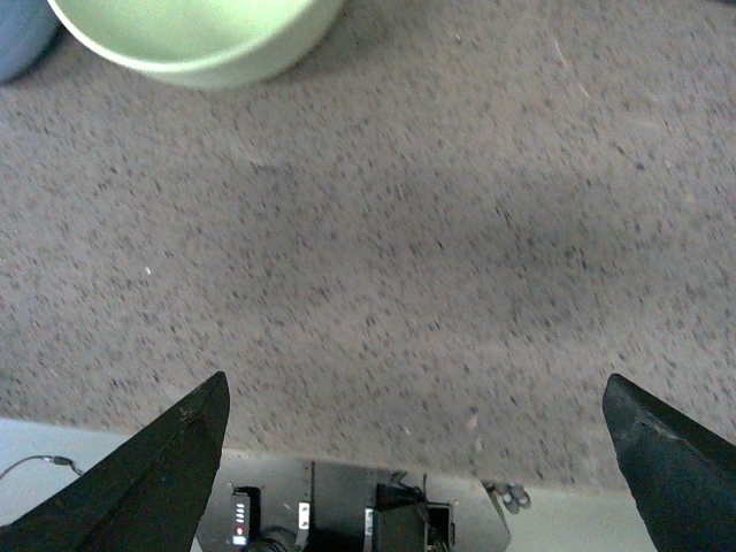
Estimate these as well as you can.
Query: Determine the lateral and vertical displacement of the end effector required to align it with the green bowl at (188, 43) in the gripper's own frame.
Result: 0.099 meters to the left, 0.059 meters up
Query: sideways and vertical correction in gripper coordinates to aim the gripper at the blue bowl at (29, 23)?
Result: 0.168 meters to the left, 0.068 meters up
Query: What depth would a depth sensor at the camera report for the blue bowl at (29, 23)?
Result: 0.214 meters
